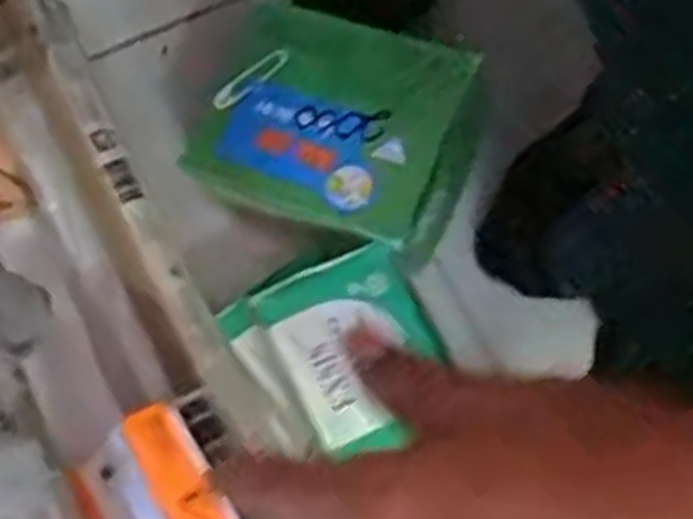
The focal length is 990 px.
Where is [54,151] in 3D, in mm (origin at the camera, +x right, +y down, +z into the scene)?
(-161, -60, 532)

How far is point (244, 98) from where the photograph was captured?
52.5cm

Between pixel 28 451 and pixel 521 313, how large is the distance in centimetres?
30.3

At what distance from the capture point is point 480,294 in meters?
0.60

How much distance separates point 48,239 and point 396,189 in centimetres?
20.5

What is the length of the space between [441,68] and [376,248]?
3.84 inches

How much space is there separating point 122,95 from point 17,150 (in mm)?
83

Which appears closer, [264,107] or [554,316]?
[264,107]

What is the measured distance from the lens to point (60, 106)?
1.757 feet

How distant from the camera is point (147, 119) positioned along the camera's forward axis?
59.5 cm

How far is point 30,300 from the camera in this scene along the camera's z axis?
0.46 m

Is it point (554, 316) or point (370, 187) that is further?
point (554, 316)

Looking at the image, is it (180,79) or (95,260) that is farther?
(180,79)

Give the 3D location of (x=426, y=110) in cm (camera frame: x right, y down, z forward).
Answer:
(3.9, -7.4, 50.5)

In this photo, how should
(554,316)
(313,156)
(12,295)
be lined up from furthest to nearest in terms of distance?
(554,316)
(313,156)
(12,295)

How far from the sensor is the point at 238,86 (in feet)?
1.73

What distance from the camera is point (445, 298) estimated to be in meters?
0.61

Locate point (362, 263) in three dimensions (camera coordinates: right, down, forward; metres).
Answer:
(0.007, 0.002, 0.494)

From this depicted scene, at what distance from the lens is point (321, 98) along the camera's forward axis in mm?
518

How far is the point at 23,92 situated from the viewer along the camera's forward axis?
1.784 ft

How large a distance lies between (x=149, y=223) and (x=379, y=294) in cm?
12.4

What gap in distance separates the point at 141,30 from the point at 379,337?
0.863ft

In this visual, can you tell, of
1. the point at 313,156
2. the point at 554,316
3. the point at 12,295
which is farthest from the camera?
the point at 554,316
